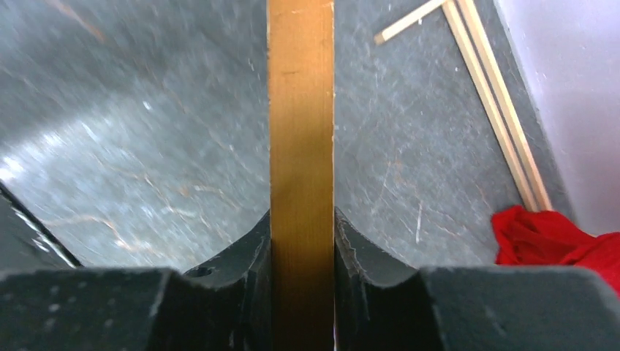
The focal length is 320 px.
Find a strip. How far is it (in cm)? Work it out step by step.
Location: (300, 27)
Edges: (270, 175), (332, 174)
Apparent span = sqrt((332 - 270)**2 + (175 - 174)**2) = 62 px
Real span ~ 2.0 cm
Depth = focal length * real span / apparent span = 320 * 2.0 / 62 = 10.3 cm
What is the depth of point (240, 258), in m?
0.08
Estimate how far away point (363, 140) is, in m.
0.46
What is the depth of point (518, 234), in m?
0.53
